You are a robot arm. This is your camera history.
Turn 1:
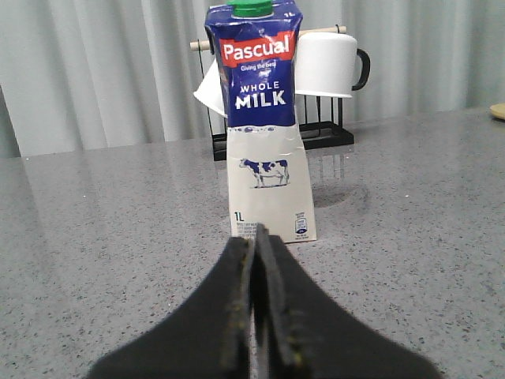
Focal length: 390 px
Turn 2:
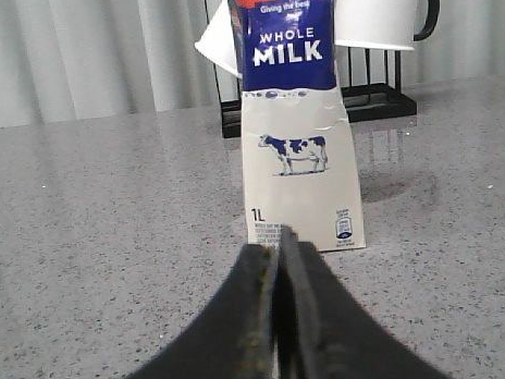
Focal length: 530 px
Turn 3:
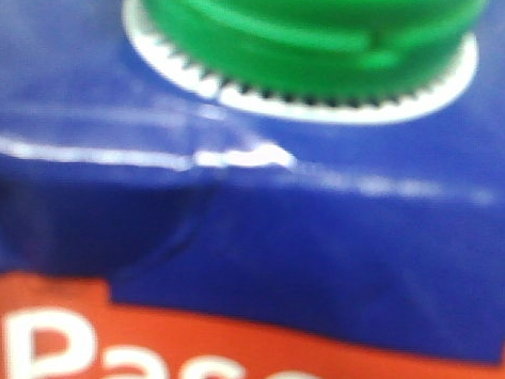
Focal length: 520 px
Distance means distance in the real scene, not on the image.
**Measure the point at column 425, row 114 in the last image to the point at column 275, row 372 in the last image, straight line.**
about 0.020 m

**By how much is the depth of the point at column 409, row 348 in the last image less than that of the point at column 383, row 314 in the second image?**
0.244 m

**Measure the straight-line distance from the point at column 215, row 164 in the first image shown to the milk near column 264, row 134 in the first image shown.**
about 0.309 m

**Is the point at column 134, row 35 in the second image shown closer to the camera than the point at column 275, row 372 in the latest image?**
nope

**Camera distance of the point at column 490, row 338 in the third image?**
about 0.034 m

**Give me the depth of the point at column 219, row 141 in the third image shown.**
about 0.033 m

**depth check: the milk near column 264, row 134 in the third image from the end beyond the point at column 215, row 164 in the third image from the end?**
nope

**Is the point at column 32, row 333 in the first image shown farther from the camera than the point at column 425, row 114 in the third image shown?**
yep

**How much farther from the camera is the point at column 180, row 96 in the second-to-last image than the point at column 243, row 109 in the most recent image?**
0.747 m

